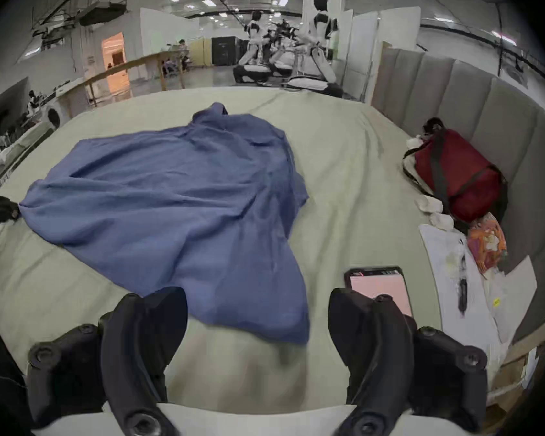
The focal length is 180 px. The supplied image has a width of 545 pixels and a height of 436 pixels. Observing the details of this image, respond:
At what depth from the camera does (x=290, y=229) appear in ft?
0.676

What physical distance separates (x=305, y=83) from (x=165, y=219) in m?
2.342

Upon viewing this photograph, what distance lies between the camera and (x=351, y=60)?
7.978 feet

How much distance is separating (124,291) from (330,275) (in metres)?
0.210

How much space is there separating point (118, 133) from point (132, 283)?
48.2 cm

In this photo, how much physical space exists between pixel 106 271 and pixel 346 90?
4157 millimetres

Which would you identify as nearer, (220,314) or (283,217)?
(220,314)

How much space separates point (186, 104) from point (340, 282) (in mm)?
683

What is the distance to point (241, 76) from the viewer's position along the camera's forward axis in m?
2.737

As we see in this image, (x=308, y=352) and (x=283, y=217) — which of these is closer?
(x=308, y=352)

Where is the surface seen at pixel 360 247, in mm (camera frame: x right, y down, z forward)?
(103, 35, 198)

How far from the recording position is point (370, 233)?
213 mm

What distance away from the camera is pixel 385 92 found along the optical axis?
60.7 cm

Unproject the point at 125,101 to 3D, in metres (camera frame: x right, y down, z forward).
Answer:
(-0.834, -0.666, 0.671)

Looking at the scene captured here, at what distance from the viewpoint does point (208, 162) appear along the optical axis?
275mm

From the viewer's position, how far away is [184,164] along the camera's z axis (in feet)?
0.880

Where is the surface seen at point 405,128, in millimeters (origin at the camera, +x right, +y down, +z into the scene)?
(521, -330, 531)

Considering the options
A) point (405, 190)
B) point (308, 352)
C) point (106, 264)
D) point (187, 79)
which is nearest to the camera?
point (308, 352)

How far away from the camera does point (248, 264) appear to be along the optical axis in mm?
170

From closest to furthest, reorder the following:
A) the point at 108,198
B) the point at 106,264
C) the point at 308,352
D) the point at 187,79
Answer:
the point at 308,352 → the point at 106,264 → the point at 108,198 → the point at 187,79

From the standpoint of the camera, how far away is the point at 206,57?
16.233 feet

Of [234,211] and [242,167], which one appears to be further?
[242,167]

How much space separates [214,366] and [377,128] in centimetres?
67.6
